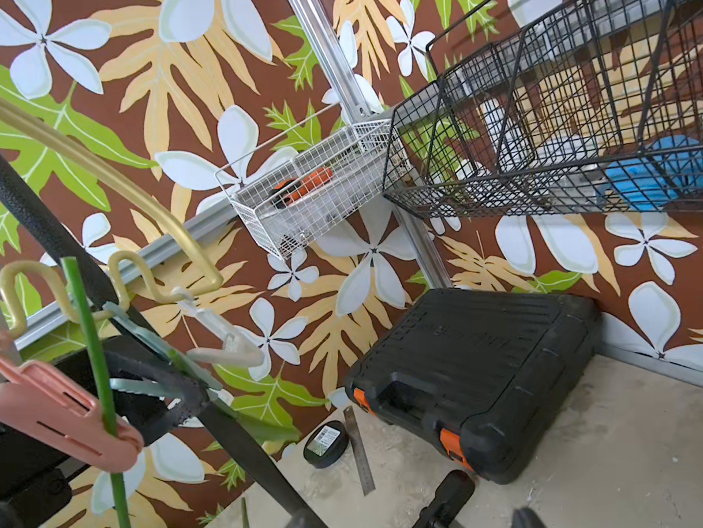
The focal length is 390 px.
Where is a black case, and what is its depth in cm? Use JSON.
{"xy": [476, 369], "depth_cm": 53.8}
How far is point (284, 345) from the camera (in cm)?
76.0
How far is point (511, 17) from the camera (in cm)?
41.1
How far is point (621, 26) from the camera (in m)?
0.309
